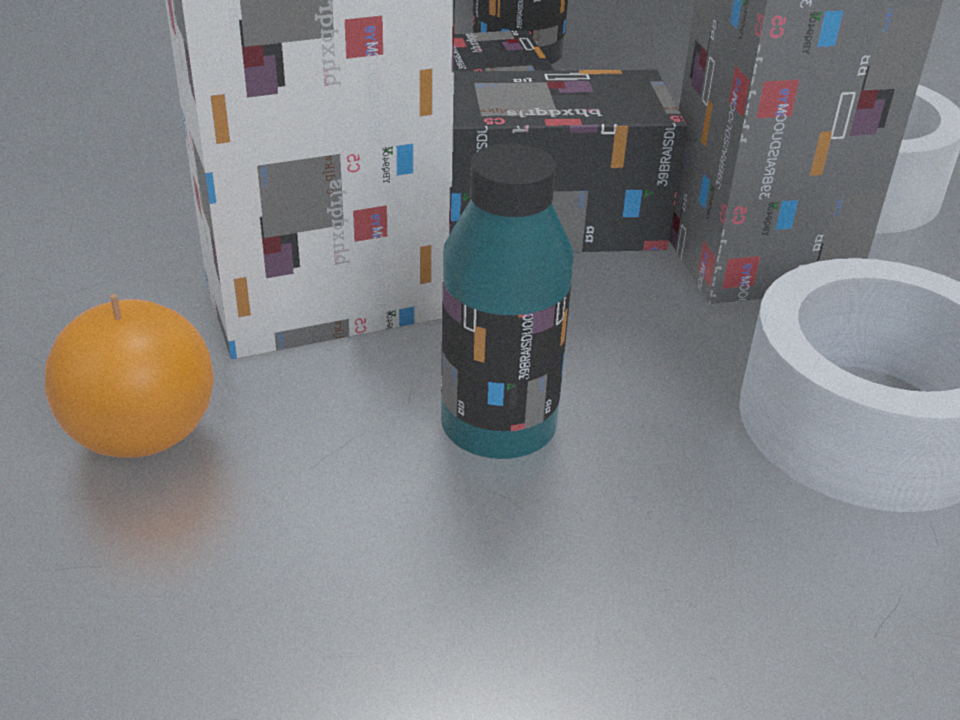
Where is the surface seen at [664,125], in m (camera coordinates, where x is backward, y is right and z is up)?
(-0.527, 0.088, 0.112)

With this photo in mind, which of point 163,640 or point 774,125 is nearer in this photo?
point 163,640

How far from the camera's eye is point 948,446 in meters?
0.407

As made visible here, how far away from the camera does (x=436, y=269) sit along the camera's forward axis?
49.9cm

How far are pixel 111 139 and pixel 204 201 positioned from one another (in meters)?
0.225

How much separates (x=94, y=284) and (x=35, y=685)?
0.231 m

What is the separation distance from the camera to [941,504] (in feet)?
1.404

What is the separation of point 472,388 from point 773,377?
118 millimetres

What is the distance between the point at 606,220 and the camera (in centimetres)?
55.6

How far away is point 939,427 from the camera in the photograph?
0.400 metres

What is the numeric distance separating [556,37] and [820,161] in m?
0.299

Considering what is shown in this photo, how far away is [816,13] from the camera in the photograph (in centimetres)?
45.0

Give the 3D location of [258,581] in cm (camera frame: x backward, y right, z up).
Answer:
(-39.0, -7.8, -7.8)

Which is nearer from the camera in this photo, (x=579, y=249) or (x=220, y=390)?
(x=220, y=390)

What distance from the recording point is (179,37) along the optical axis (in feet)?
1.388

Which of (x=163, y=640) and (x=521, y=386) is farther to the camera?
(x=521, y=386)

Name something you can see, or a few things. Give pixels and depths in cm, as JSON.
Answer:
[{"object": "box", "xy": [590, 144], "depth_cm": 52.9}]

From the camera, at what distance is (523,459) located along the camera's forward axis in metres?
0.444
